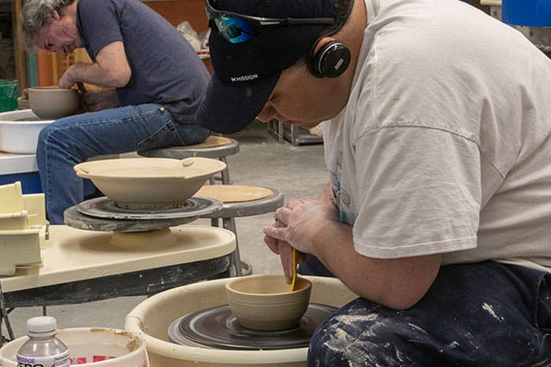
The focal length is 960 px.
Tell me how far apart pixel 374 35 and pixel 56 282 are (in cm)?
94

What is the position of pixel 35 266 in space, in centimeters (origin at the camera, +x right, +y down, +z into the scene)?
(-52, 18, 209)

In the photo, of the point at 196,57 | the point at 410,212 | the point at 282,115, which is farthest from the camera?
the point at 196,57

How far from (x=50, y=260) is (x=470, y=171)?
1.11 m

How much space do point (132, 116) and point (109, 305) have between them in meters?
0.81

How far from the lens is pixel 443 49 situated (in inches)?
57.2

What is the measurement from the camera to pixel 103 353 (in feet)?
5.06

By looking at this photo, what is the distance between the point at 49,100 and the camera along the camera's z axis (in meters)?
4.19

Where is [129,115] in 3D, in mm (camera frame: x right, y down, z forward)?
(-618, -288, 4062)

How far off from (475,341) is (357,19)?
556 millimetres

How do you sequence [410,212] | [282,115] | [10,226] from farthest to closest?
1. [10,226]
2. [282,115]
3. [410,212]

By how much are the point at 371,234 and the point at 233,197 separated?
6.59 feet

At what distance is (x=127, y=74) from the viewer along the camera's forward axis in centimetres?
415

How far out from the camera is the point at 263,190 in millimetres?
3524

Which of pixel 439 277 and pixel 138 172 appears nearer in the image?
pixel 439 277

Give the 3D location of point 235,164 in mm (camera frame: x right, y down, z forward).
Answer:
(-270, -128, 6500)

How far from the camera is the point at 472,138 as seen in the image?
142 cm

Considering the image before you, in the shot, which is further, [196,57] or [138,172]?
[196,57]

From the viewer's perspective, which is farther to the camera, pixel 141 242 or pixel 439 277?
pixel 141 242

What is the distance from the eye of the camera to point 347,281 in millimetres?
1527

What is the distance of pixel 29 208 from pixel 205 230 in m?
0.44

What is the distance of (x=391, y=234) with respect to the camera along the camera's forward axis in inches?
55.1

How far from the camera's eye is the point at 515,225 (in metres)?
1.56
